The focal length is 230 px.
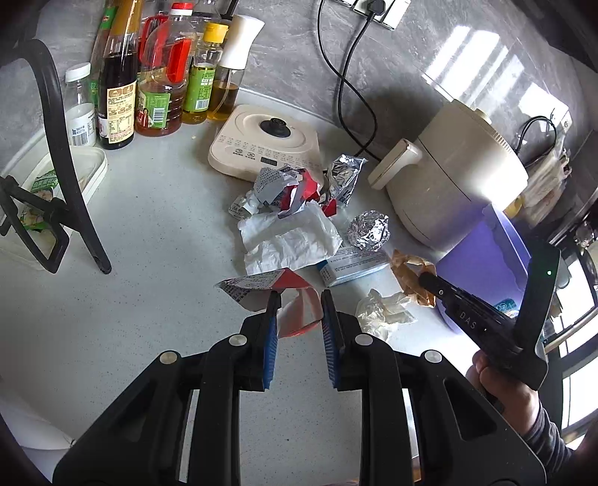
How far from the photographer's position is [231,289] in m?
0.136

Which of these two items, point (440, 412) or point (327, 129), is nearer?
point (440, 412)

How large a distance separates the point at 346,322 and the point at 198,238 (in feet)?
0.626

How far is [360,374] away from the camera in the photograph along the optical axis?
6.2 cm

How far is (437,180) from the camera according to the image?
12.78 inches

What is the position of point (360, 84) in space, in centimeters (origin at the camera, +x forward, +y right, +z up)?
(37.9, 12.7, 31.6)

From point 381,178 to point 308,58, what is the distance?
275 millimetres

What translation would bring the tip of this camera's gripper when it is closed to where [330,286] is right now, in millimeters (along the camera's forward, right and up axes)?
(130, 38, -19)

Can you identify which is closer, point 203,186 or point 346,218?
point 203,186

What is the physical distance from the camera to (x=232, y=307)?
201 millimetres

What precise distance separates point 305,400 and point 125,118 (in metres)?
0.402

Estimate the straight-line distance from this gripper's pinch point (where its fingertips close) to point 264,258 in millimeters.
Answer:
101

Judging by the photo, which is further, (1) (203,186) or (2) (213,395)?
(1) (203,186)

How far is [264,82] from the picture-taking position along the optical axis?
0.387m

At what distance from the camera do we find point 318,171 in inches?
13.44

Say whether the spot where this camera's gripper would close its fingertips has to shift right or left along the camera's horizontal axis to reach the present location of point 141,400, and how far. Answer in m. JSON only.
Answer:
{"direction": "left", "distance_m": 0.045}

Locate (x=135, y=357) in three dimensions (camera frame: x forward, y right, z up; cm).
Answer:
(13.5, -13.3, -9.6)

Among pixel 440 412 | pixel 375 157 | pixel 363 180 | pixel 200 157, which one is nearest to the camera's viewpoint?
pixel 440 412

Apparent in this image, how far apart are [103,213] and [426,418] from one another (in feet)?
0.995

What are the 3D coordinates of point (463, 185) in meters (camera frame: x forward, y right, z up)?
(0.290, 0.262, 0.085)

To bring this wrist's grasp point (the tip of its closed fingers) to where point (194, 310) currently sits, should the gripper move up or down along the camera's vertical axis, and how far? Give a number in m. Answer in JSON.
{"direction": "down", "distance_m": 0.028}

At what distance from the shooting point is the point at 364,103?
1.356 feet

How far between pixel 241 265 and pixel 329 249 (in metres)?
0.095

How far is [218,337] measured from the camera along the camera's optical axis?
17.9cm

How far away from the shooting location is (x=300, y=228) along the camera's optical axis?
0.249 meters

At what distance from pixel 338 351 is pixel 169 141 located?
0.363m

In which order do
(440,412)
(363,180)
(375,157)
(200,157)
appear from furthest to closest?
(375,157)
(363,180)
(200,157)
(440,412)
